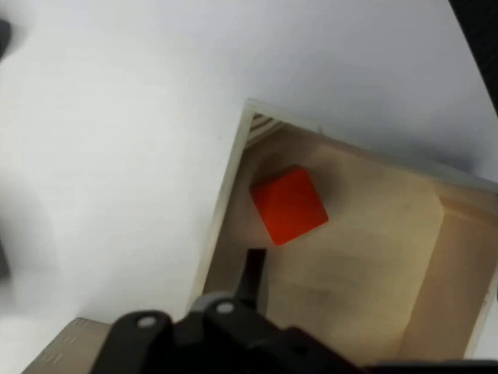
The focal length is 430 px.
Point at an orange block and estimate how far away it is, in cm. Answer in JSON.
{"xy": [285, 196], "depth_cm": 21.3}
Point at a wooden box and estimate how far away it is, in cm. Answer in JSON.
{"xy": [382, 282], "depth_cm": 25.7}
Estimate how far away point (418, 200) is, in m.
0.250
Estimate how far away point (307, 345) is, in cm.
9.2
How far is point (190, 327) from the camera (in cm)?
11.5
